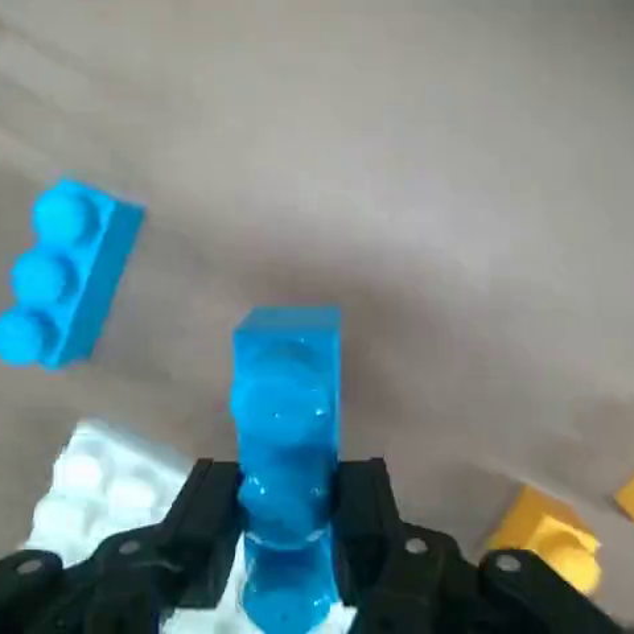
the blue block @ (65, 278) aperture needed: 5.5cm
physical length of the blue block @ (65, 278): 9.0cm
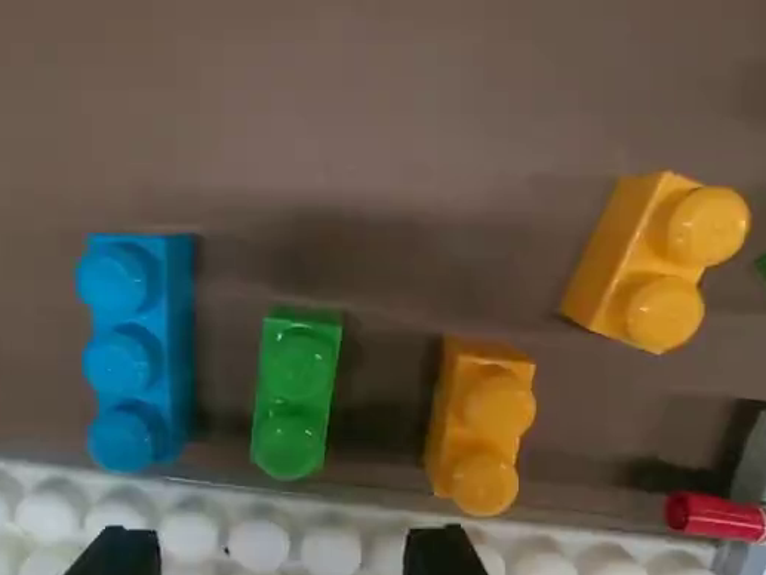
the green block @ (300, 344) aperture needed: 3.0cm
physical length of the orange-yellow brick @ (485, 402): 6.8cm
